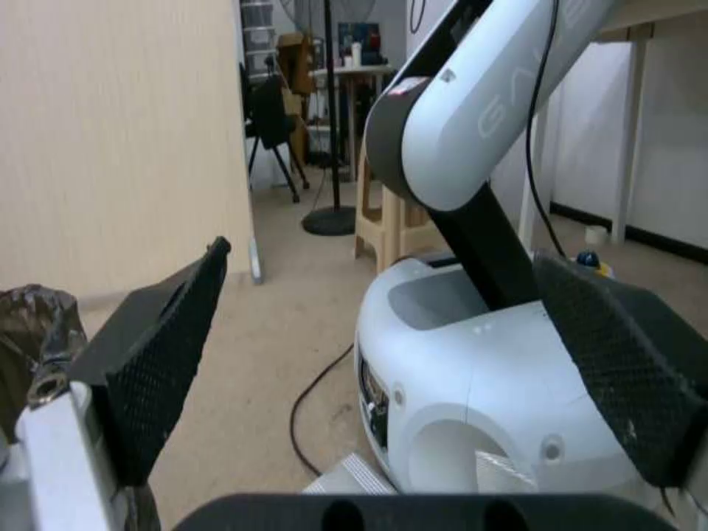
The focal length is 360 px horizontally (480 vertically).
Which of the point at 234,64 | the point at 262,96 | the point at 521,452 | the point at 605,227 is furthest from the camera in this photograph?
the point at 262,96

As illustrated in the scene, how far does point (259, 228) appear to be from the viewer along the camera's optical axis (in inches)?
77.80

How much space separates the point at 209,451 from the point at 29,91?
1.11m

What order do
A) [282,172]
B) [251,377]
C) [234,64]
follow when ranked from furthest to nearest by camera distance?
[282,172] → [234,64] → [251,377]

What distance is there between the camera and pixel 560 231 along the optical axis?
1.71m

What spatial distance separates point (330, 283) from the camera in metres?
1.37

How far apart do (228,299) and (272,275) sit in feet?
0.72

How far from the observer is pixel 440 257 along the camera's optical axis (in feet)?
2.81

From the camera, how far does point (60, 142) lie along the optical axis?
119.2 centimetres

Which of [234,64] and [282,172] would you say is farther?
[282,172]

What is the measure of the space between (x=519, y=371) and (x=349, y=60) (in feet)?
8.71

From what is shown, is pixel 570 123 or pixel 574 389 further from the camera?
pixel 570 123

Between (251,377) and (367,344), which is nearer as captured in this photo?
(367,344)

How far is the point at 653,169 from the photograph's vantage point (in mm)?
1437

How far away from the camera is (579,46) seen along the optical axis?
1.586 feet

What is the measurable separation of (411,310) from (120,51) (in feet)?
3.94

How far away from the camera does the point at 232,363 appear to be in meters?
0.97

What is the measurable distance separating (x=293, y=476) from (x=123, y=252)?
1042 millimetres

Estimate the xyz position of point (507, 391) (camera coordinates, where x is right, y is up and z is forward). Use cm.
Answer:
(19.9, -12.4, 46.6)

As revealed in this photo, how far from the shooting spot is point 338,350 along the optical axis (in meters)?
1.00

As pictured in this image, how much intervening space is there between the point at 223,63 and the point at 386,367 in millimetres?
1107

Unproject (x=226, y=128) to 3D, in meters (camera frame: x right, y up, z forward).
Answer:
(-0.481, 0.384, 1.339)

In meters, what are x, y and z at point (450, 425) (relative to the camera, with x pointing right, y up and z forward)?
(0.132, -0.164, 0.489)
